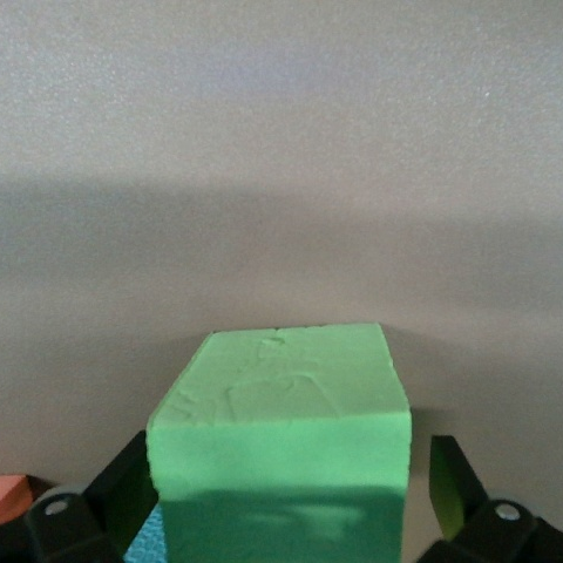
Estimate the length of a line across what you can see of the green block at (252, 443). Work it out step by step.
Physical span: about 5.9 cm
Edge pixels: (148, 443), (409, 443)
Span in pixels = 409 - 148 = 261 px
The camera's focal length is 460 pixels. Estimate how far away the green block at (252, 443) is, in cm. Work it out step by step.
Distance = focal length * physical span / span in pixels = 460 * 5.9 / 261 = 10.4 cm
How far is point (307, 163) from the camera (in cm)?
14.1
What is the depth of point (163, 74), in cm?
13.4
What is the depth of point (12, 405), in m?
0.162
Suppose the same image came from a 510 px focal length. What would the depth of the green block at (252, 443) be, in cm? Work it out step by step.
Distance = focal length * physical span / span in pixels = 510 * 5.9 / 261 = 11.5 cm
